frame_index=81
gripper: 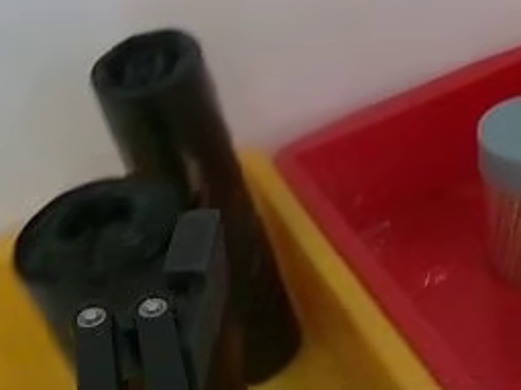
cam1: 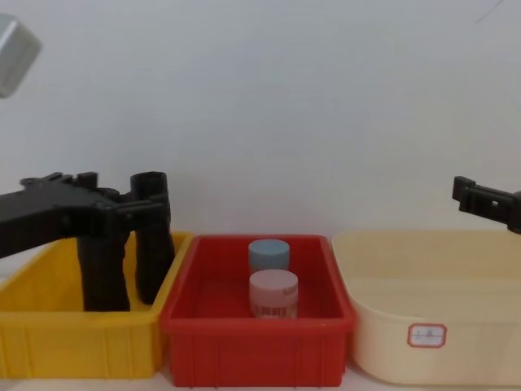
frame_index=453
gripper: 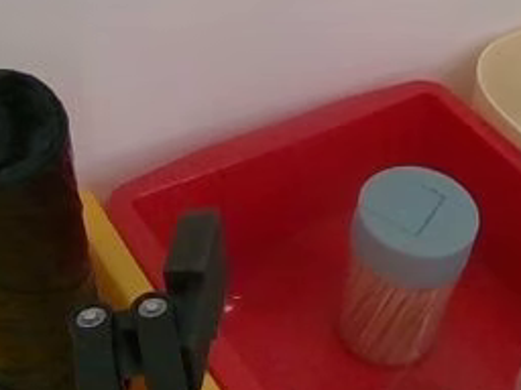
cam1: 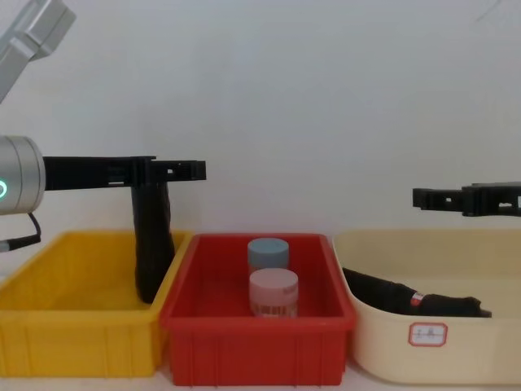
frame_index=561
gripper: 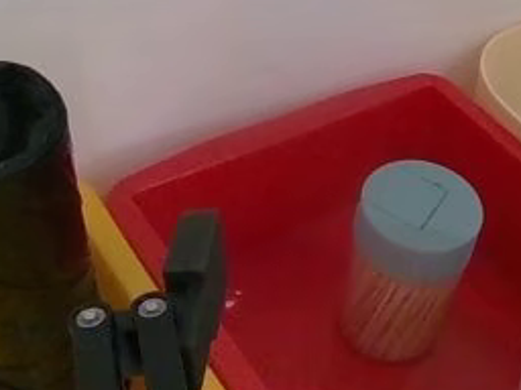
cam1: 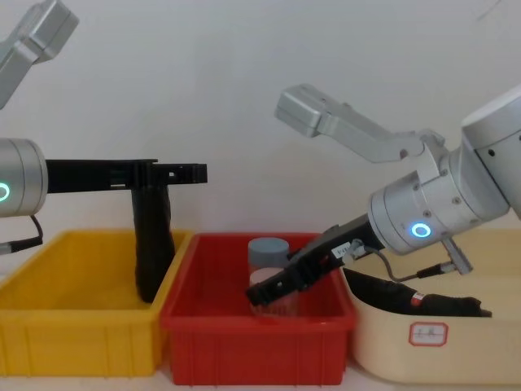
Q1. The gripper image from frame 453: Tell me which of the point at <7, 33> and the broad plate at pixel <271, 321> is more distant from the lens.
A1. The broad plate at pixel <271, 321>

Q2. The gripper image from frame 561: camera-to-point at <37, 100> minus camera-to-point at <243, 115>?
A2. -149 mm

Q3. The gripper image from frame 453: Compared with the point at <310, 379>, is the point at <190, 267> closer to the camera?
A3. Yes

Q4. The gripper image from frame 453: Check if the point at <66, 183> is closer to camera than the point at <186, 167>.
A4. Yes

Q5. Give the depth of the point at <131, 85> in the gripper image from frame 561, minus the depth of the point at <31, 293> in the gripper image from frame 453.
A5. 86 mm

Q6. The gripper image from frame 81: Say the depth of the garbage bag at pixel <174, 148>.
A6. 292 mm

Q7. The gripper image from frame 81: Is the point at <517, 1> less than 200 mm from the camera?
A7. No

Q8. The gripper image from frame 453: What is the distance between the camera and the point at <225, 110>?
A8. 363 mm

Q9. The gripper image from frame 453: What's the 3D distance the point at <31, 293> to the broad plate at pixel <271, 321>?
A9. 163 mm

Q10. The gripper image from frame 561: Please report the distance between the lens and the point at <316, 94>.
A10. 390 mm

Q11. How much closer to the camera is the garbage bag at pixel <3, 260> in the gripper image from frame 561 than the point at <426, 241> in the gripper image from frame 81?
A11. 203 mm

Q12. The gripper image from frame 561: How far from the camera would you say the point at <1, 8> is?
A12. 272 mm

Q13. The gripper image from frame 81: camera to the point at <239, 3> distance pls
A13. 368 mm

